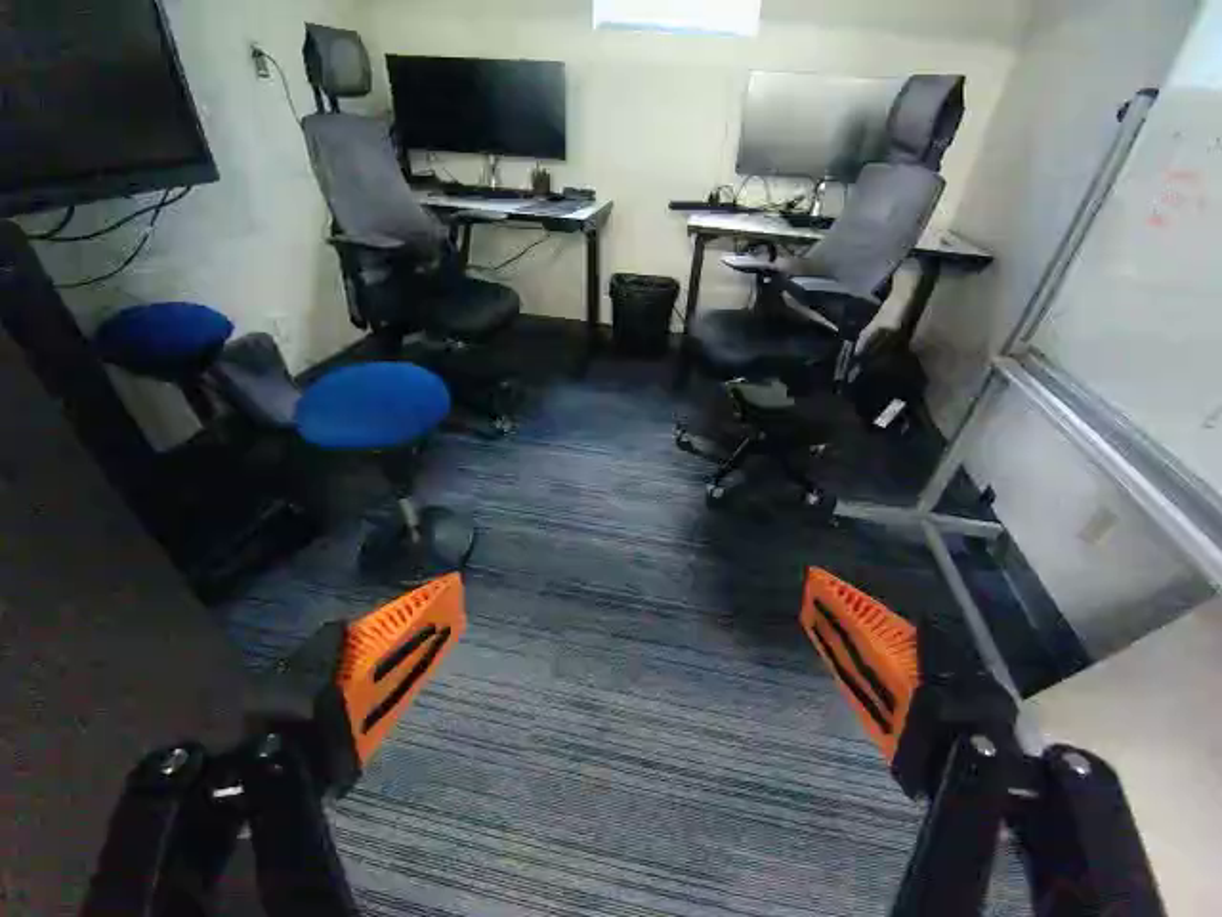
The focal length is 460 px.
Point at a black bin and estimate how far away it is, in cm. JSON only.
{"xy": [642, 300], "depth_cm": 239.7}
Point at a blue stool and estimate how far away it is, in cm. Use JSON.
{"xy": [167, 342], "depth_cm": 122.8}
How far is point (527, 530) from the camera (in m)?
1.491
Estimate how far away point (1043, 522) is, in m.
1.343
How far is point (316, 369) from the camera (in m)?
2.191
